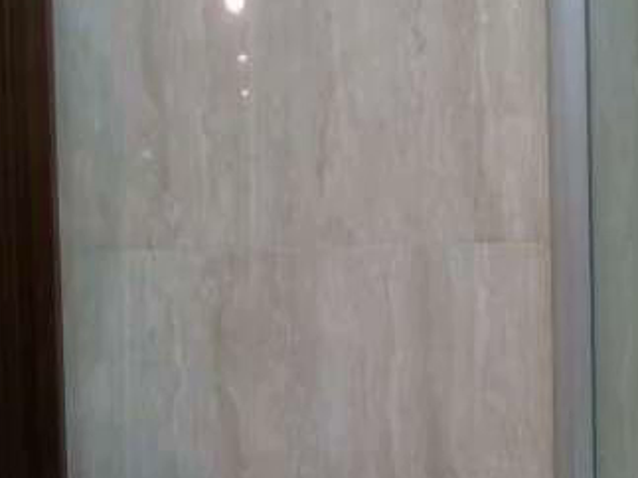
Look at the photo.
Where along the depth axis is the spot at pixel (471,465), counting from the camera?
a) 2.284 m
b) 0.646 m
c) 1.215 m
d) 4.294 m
b)
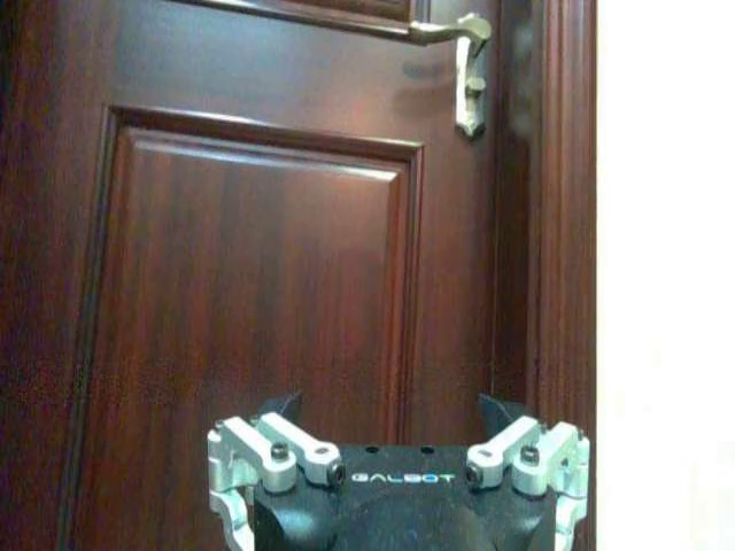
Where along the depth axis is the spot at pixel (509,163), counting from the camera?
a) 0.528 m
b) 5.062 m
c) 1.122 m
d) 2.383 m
a)
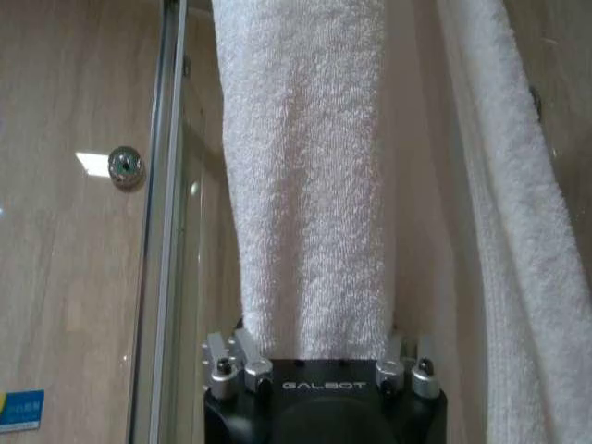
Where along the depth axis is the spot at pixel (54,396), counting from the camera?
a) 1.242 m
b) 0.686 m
b)
